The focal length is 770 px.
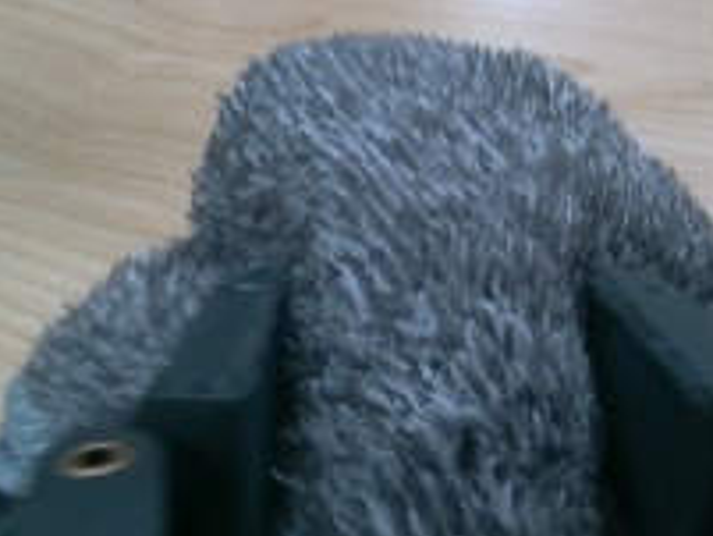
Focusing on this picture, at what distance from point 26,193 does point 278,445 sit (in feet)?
0.558

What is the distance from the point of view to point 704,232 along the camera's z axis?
11.1 cm

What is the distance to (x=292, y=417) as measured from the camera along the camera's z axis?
83mm

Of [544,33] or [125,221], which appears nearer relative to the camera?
[125,221]

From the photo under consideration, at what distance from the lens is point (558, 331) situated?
85 millimetres

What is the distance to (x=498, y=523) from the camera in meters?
0.073

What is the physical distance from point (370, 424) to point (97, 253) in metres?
0.139

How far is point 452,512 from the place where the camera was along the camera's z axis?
74 mm

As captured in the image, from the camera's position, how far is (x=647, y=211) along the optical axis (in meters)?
0.104

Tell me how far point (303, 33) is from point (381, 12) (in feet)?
0.088

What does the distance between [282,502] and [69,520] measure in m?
0.025

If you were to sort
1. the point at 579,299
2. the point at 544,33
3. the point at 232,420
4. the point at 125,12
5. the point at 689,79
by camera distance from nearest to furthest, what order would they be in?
the point at 232,420 < the point at 579,299 < the point at 689,79 < the point at 544,33 < the point at 125,12

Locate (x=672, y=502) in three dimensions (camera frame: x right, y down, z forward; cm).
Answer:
(3.1, 2.3, 7.3)

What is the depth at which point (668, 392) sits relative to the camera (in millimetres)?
73

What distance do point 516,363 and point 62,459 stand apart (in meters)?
0.045

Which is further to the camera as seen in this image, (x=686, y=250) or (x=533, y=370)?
(x=686, y=250)

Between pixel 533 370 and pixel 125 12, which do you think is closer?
pixel 533 370

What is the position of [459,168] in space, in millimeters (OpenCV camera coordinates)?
(13, -12, 97)

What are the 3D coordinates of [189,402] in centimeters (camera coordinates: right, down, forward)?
(-1.5, 1.2, 6.9)

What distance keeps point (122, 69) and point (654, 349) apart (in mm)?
227

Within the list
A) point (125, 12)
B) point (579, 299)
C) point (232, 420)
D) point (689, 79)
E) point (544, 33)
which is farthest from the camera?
point (125, 12)

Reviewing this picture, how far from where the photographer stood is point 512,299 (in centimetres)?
8.5

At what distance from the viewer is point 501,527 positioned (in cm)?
7.3
